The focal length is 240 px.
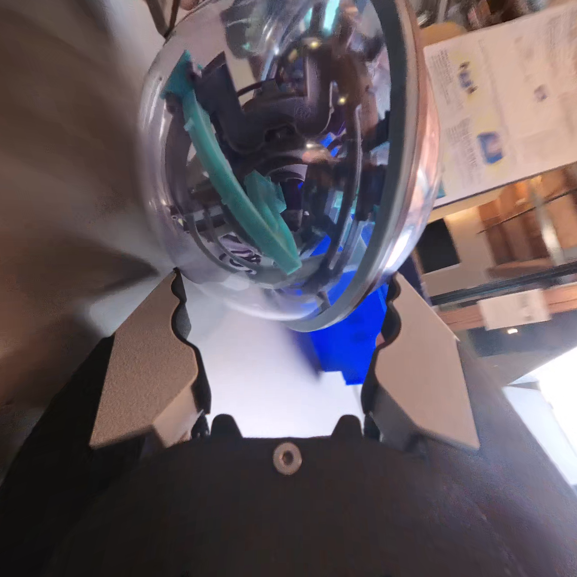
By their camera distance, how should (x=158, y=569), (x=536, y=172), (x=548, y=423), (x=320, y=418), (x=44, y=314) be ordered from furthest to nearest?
(x=548, y=423) → (x=536, y=172) → (x=320, y=418) → (x=44, y=314) → (x=158, y=569)

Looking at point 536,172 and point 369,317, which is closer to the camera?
point 369,317

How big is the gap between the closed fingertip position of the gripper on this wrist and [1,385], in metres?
0.127

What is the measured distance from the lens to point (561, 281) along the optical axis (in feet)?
10.864

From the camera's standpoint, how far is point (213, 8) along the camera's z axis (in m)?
0.088

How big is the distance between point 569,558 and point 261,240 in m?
0.100

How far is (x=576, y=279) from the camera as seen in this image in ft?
10.236

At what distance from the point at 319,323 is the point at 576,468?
701mm

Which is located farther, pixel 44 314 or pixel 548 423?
pixel 548 423

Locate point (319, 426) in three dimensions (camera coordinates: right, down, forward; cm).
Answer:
(3.6, 15.6, 27.5)

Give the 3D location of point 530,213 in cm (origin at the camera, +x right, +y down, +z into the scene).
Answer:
(462.1, -143.3, 462.7)

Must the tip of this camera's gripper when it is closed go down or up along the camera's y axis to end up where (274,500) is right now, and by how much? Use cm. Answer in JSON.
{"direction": "down", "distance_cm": 5.3}

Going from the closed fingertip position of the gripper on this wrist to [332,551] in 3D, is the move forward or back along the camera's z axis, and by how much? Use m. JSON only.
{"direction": "back", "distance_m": 0.114}

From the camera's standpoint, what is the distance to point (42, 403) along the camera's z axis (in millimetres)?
85

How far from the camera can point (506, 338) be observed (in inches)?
191.70

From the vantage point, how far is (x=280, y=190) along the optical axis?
0.309 feet

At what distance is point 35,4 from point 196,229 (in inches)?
5.88

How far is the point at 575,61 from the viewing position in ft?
1.542

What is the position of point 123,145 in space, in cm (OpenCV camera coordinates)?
(-9.9, -8.6, 14.6)

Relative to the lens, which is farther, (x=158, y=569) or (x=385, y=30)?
(x=385, y=30)

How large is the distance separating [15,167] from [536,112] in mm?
746

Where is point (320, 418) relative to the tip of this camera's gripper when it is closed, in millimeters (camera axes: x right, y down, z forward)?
(38, 166, 131)

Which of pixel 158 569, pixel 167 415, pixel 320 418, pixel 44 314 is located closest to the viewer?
pixel 158 569

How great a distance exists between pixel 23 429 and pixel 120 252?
80 millimetres

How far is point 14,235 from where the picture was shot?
0.298ft

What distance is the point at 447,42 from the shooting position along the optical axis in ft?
1.459

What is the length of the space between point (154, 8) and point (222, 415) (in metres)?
0.148
